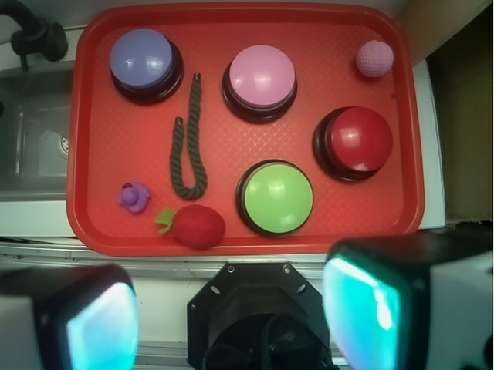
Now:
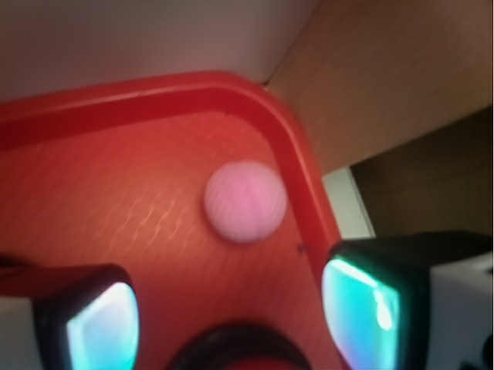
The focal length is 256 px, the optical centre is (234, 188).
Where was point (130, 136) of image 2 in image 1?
[327, 29]
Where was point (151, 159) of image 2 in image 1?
[334, 39]
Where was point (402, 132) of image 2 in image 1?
[445, 34]
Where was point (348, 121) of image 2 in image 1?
[427, 33]
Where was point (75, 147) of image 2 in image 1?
[305, 28]
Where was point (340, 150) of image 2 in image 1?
[422, 47]
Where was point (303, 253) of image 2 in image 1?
[394, 99]
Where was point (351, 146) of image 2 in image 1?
[427, 44]
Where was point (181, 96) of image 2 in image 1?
[353, 15]
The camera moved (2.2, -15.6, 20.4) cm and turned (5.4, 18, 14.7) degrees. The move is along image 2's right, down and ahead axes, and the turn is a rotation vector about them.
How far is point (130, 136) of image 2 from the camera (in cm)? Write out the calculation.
In image 1: (327, 29)
Lens distortion: too large to triangulate
Depth ≈ 14.2 cm
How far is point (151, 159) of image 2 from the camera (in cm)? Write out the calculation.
In image 1: (334, 39)
Lens distortion: too large to triangulate
Depth ≈ 14.2 cm
